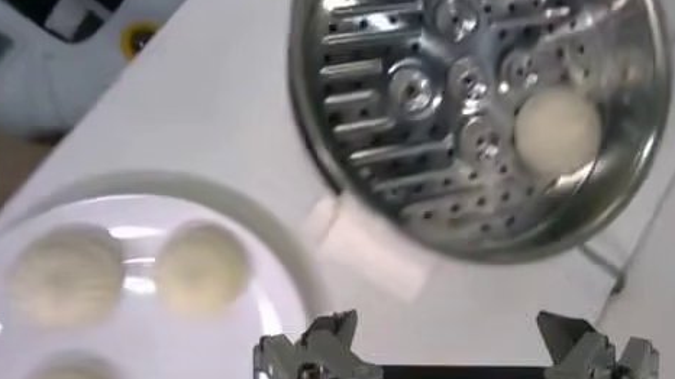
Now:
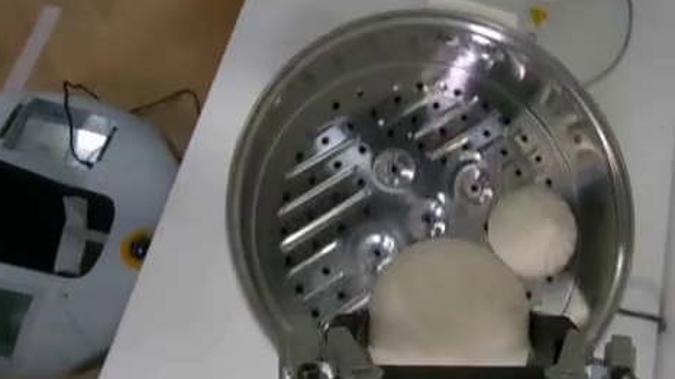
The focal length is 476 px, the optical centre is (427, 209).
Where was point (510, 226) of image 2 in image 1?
[543, 112]
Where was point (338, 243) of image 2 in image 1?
[378, 64]
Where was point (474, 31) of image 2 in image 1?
out of view
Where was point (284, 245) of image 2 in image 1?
[328, 39]
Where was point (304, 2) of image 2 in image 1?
out of view
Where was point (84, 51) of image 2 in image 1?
out of view
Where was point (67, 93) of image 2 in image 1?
out of view
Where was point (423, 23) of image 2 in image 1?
out of view
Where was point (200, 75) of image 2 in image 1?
out of view
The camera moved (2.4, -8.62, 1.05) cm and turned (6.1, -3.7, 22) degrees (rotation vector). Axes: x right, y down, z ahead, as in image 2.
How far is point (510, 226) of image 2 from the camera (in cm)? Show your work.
Same point in image 1: (543, 112)
Lens distortion: small
With the camera's turn undone = (543, 112) rotated by (-6.1, 3.7, -22) degrees = (537, 120)
Disparity in y = 120 - 226 = -106 px
Pixels from centre = 120 - 209 = -89 px
Depth = (focal length · move down - pixels from centre · move ahead) / disparity = (476 · (-8.62) - (-89) · 1.05) / (-106) = (-4103.12 - (-93.45)) / (-106) = -4009.67 / (-106) = 37.8 cm
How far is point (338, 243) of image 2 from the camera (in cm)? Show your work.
Same point in image 1: (378, 64)
Lens distortion: small
With the camera's turn undone = (378, 64) rotated by (-6.1, 3.7, -22) degrees = (369, 140)
Disparity in y = 140 - 243 = -103 px
Pixels from centre = 140 - 209 = -69 px
Depth = (focal length · move down - pixels from centre · move ahead) / disparity = (476 · (-8.62) - (-69) · 1.05) / (-103) = (-4103.12 - (-72.45)) / (-103) = -4030.67 / (-103) = 39.1 cm
